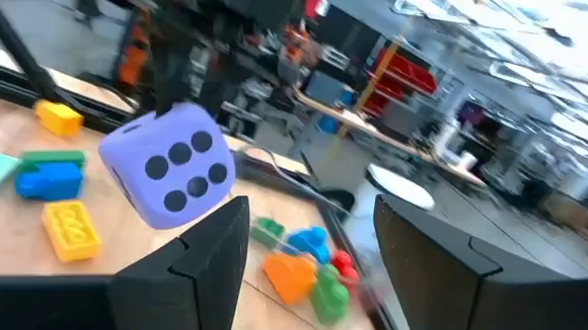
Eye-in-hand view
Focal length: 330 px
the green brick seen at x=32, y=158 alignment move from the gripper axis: 0.291 m left; 0.080 m down
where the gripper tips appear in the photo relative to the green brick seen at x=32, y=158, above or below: Below
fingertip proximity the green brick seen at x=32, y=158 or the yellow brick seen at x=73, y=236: The yellow brick
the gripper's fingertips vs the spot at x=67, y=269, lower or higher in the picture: Higher
